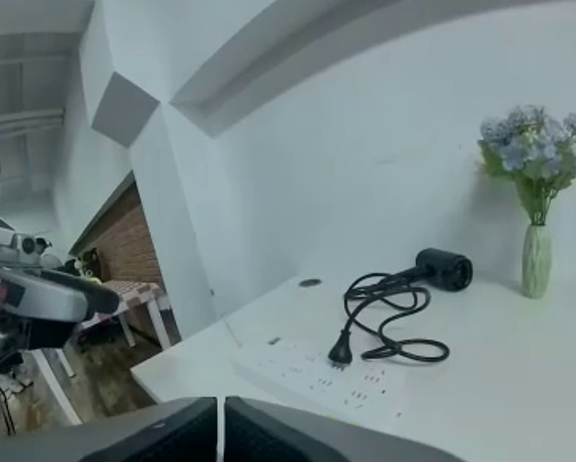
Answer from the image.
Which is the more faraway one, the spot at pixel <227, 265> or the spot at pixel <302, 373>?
Probably the spot at pixel <227, 265>.

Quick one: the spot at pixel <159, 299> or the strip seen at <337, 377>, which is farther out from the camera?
Farther: the spot at pixel <159, 299>

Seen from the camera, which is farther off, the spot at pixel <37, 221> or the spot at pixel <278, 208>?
That's the spot at pixel <37, 221>.

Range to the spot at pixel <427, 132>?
Somewhere near 56.3 cm.

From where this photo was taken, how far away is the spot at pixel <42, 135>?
Around 237.9 cm.

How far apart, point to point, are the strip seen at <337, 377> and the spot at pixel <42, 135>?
451.7 cm or so.

